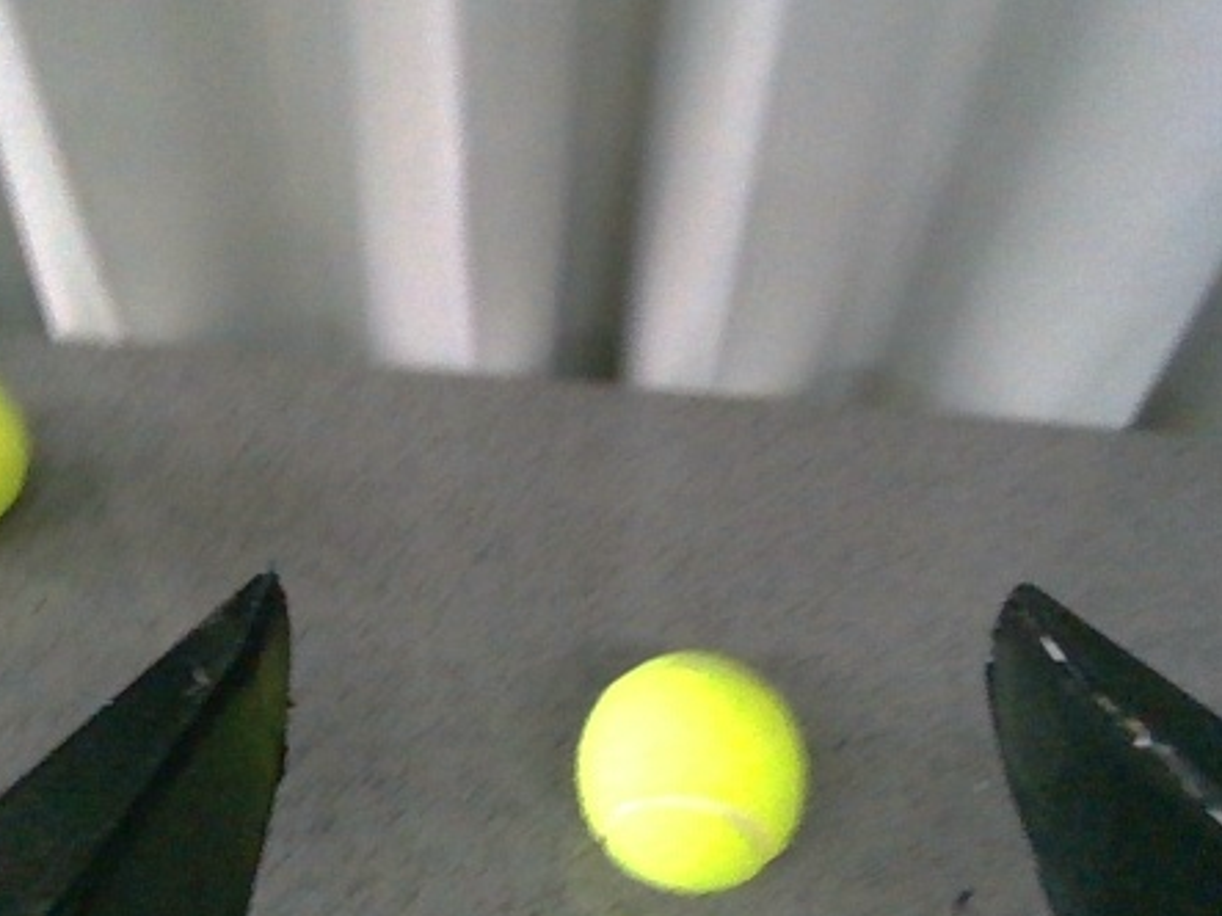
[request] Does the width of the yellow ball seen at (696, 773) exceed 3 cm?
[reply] Yes.
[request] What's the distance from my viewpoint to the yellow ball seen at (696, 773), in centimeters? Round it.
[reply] About 30 cm.
